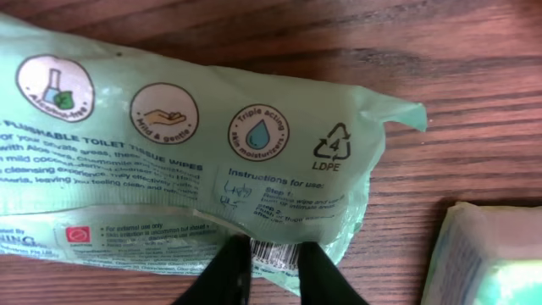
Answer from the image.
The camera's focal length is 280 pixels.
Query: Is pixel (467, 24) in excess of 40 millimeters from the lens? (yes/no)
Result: Yes
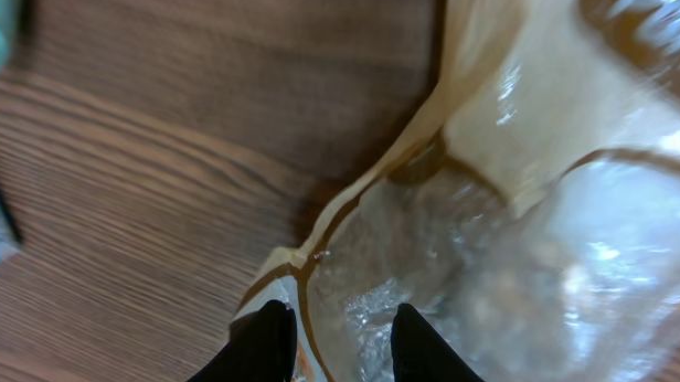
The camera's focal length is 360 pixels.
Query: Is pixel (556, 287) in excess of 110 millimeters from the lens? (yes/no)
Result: Yes
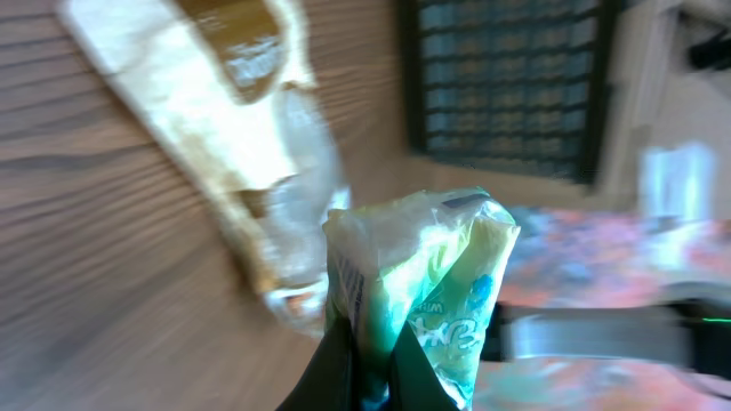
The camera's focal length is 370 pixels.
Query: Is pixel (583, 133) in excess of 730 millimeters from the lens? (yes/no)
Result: No
